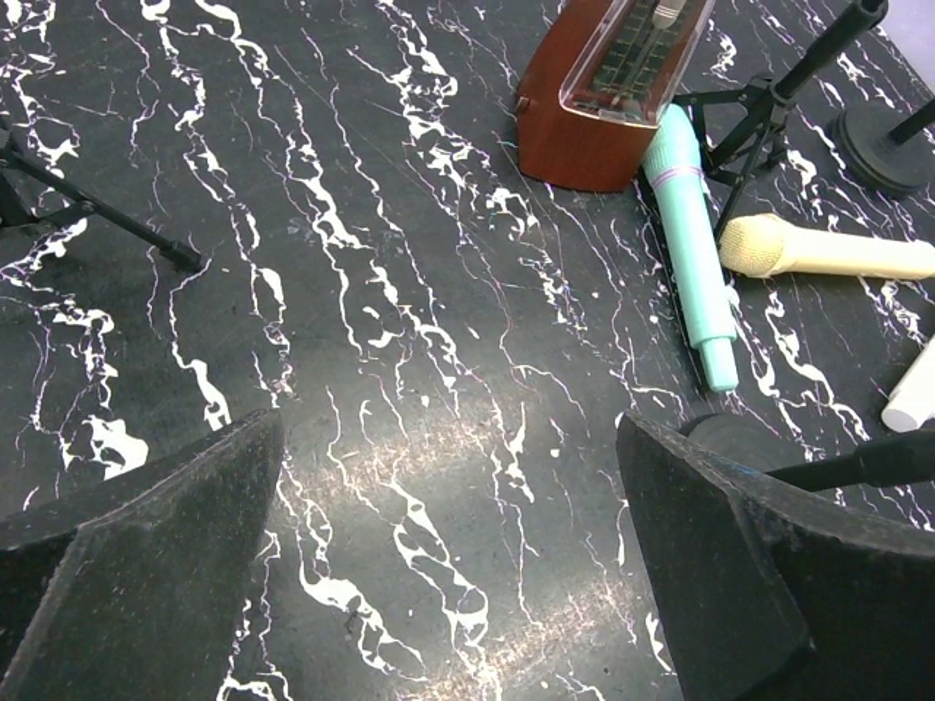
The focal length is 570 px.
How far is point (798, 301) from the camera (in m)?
0.473
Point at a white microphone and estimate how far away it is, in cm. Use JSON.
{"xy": [910, 408], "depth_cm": 43.0}
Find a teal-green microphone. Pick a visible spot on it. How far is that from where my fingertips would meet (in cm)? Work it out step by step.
Where the fingertips would meet: at (449, 425), depth ≈ 14.9 cm
Teal-green microphone: at (674, 156), depth ≈ 44.3 cm
Forward = object depth - fingertip depth = 44.3 - 14.9 = 29.4 cm
Right of the fingertips ≈ 17.1 cm
Down from the fingertips ≈ -17.3 cm
Total distance = √(forward² + right² + down²) = √(29.4² + 17.1² + (-17.3)²) = 38.2 cm
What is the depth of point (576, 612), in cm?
33.8
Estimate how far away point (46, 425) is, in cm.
30.3
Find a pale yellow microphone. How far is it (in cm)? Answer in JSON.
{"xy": [761, 247], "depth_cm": 42.7}
